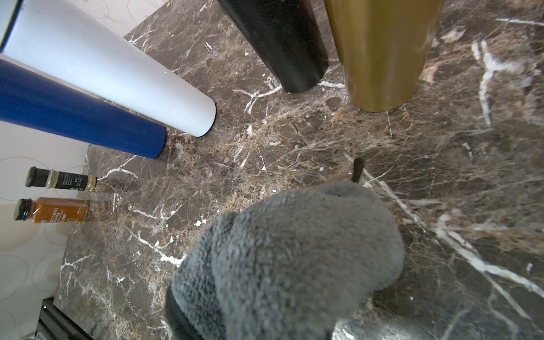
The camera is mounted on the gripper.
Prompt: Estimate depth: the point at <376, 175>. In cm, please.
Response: Approx. 17.8 cm.

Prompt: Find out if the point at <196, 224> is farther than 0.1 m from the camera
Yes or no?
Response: Yes.

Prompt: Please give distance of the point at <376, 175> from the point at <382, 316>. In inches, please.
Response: Approx. 4.3 in.

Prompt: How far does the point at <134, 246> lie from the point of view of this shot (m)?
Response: Approx. 0.348 m.

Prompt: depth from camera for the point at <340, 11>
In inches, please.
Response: Approx. 4.2 in.

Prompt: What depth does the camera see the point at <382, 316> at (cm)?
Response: Approx. 15.7 cm.

